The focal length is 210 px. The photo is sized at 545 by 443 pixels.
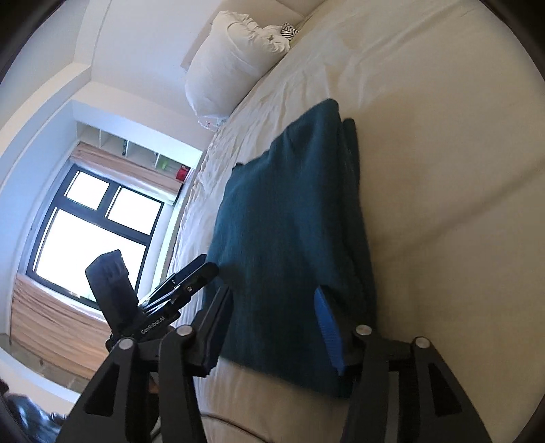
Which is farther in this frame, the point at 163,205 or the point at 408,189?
the point at 163,205

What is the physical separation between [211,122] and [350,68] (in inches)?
82.91

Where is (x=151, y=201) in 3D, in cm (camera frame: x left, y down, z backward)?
(177.6, -51.9, -265.4)

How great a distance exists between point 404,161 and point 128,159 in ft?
10.377

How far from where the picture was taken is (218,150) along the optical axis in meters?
0.908

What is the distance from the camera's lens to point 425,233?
0.099 m

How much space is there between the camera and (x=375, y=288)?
0.373 feet

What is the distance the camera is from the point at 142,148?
89.13 inches

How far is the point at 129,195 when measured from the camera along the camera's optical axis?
2459mm

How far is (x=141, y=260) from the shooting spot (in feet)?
7.804

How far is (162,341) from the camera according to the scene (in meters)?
0.067

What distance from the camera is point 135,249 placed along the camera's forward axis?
235.5 cm

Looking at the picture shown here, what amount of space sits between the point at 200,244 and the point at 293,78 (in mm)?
542

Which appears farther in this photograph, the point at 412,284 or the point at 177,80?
the point at 177,80

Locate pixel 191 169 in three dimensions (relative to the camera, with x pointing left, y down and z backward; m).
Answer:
(1.061, -0.862, -2.449)

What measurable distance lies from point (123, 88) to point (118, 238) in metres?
1.995

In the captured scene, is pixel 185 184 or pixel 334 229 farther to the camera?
pixel 185 184

